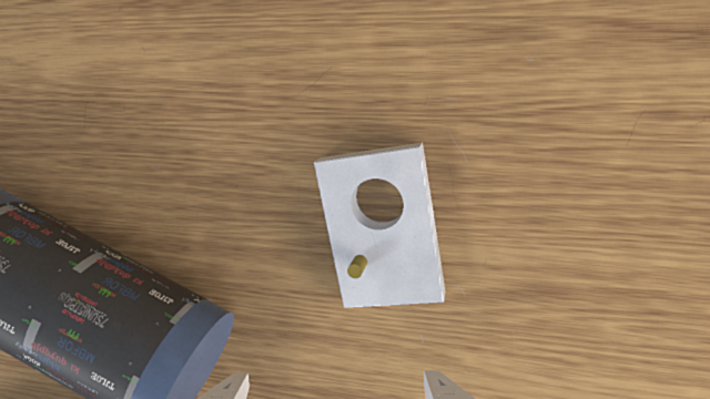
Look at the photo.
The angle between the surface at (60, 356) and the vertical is 85 deg.
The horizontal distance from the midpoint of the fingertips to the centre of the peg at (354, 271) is 0.5 inches.
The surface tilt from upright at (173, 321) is 20 deg.
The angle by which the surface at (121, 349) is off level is 34 deg.
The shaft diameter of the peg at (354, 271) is 0.3 inches.
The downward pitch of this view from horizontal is 69 deg.
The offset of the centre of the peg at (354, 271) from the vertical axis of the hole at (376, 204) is 1.2 inches.
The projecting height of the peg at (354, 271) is 0.5 inches.
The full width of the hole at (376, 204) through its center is 1.0 inches.
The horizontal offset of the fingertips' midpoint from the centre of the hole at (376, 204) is 1.3 inches.
